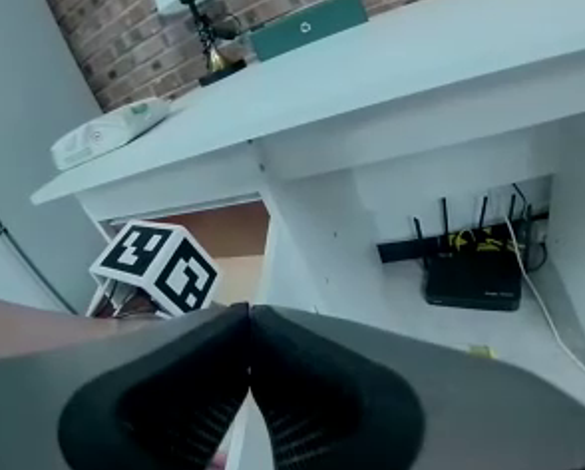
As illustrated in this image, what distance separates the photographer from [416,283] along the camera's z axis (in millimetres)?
933

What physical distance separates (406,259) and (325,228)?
0.635 metres

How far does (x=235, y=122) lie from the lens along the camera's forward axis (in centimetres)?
20.4

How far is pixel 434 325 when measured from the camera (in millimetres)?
818

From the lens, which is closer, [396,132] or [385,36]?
[396,132]

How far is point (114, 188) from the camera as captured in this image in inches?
14.63

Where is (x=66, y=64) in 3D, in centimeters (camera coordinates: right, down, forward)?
(-74.8, -52.9, 70.0)

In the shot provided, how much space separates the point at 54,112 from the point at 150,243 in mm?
856

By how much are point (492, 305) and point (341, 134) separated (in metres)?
0.758

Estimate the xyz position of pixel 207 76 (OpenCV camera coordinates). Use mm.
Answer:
(-206, -388, 646)

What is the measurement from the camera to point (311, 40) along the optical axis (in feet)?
1.762

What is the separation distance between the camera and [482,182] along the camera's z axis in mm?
775

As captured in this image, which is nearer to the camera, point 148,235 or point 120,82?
point 148,235

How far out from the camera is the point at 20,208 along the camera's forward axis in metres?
0.603

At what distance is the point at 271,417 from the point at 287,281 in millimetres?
252

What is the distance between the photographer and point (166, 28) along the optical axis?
0.690 metres

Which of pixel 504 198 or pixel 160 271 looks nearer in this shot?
pixel 160 271
